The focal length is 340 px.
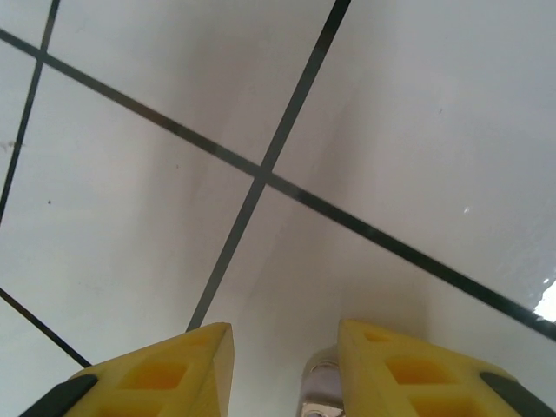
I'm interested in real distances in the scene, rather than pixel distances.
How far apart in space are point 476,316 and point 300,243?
49 millimetres

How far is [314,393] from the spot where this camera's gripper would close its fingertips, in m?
0.021

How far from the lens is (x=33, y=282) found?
141 millimetres

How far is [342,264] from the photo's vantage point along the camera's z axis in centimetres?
9.6

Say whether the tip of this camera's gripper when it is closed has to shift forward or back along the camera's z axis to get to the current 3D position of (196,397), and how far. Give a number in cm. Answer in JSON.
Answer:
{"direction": "back", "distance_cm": 3.4}

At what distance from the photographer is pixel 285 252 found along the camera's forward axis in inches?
4.00

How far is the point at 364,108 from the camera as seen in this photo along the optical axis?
3.56 inches

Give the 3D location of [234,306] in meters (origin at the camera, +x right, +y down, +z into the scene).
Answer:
(-0.014, 0.030, 0.109)

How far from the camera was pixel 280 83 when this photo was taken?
98mm

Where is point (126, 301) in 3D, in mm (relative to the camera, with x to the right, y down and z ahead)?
(-55, 33, 124)

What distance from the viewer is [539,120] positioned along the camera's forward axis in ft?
0.254

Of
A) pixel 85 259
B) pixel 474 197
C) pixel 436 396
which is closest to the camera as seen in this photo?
pixel 436 396

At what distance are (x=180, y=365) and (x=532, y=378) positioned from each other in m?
0.083

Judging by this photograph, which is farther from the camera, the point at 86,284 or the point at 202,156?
the point at 86,284

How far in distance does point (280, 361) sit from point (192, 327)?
32mm

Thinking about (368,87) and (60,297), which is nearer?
(368,87)

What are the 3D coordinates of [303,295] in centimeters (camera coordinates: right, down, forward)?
(0.8, 2.5, 10.1)

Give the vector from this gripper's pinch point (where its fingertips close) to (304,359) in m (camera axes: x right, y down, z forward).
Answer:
(0.006, 0.010, 0.009)

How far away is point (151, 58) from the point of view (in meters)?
0.112

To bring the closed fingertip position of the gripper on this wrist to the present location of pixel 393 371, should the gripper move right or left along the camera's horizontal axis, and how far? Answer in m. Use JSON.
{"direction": "right", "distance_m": 0.022}

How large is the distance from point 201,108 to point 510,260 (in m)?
0.094

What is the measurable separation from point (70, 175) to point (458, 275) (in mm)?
134

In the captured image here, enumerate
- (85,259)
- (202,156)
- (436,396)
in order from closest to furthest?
(436,396) < (202,156) < (85,259)

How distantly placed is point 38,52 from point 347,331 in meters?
0.147

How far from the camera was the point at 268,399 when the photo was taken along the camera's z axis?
0.353 feet

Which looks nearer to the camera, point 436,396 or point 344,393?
point 436,396

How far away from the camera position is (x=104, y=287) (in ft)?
0.418
